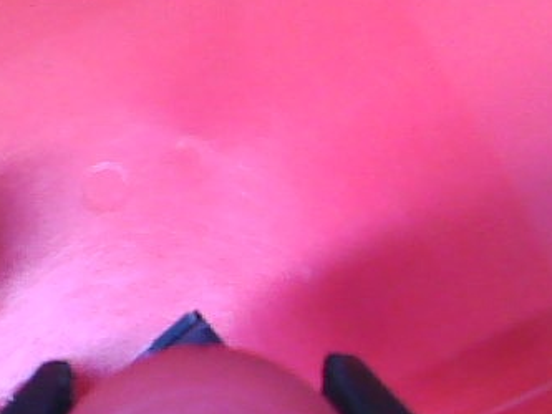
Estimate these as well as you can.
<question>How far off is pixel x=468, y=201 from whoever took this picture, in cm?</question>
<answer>24.3 centimetres</answer>
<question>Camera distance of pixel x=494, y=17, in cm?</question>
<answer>25.1 centimetres</answer>
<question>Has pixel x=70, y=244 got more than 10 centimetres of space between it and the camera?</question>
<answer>yep</answer>
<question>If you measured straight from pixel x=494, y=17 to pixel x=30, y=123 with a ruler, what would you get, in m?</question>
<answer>0.144 metres</answer>
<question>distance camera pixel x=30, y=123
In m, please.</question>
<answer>0.250 metres</answer>
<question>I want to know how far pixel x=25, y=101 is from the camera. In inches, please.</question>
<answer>9.9 inches</answer>
